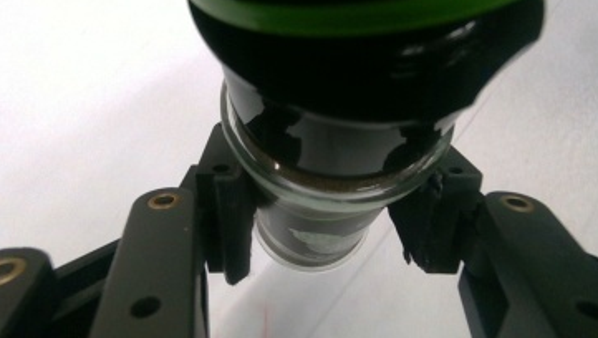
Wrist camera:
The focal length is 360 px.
Estimate the distance from the camera to the spot at pixel (67, 188).
[A] 18.8cm
[B] 11.4cm
A
Looking at this photo, is the spot at pixel (496, 144) or the spot at pixel (53, 149) farther from where the picture was taken?
[A] the spot at pixel (496, 144)
[B] the spot at pixel (53, 149)
A
How far into the scene is the spot at pixel (564, 96), counting from the camera?
[A] 85.8cm
[B] 153.4cm
[C] 26.9cm
[D] 48.0cm
C
Is the spot at pixel (30, 95) more remote from the camera than the spot at pixel (487, 133)?
[A] No
[B] Yes
A
Guess how far the spot at pixel (352, 260) is from the lens.
[A] 34.0cm
[B] 18.9cm
B
Kindly provide the distance between the spot at pixel (352, 260) and the spot at pixel (53, 149).
[A] 17.4cm
[B] 10.8cm
A
Distance from the spot at pixel (67, 188) to the spot at pixel (487, 133)?
[A] 12.1cm
[B] 25.8cm
[C] 5.7cm
B
